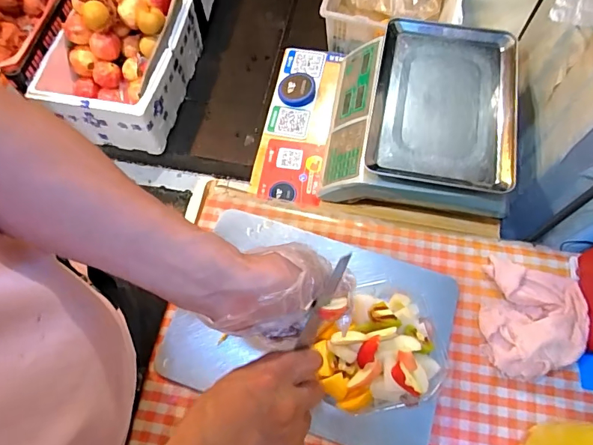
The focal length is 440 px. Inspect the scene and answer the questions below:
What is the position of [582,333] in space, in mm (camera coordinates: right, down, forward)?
(346, 135, 534)

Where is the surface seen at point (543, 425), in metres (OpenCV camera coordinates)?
(0.287, 0.236, 0.513)

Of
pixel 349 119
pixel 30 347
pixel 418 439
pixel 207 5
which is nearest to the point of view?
pixel 30 347

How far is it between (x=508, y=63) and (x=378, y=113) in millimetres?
245

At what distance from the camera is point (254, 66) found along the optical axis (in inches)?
72.91

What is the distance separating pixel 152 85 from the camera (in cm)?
144.0

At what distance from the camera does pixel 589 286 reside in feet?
1.886

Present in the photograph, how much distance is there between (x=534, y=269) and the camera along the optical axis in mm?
597

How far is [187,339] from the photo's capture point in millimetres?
556

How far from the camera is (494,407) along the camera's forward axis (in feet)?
1.752

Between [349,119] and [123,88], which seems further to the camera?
[123,88]

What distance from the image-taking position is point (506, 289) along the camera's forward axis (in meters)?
0.571

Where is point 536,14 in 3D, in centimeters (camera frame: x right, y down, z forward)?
(44.7, -38.7, 82.2)

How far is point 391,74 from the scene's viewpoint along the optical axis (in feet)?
2.656

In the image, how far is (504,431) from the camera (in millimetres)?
523

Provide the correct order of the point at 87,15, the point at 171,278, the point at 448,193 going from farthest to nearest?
the point at 87,15, the point at 448,193, the point at 171,278

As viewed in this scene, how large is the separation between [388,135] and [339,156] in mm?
96

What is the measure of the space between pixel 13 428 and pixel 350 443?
37.1 centimetres

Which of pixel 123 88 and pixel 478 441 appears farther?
pixel 123 88

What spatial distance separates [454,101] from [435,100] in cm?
3.3

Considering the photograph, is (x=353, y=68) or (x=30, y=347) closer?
(x=30, y=347)

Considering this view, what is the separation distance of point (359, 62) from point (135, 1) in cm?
96.8

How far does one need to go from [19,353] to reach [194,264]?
12.4cm
